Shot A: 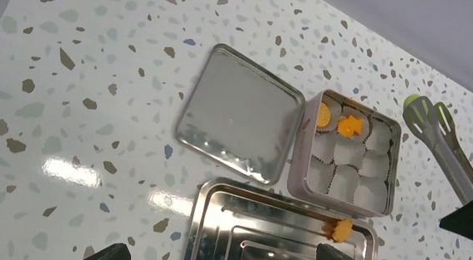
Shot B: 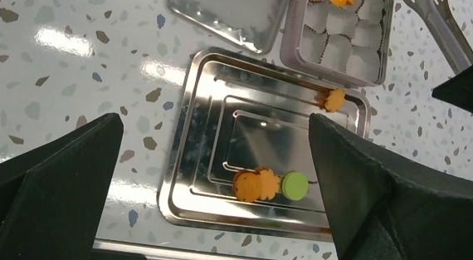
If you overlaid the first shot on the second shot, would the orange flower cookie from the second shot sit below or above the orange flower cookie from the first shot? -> Above.
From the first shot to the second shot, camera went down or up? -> Down.
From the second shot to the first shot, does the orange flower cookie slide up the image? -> No.
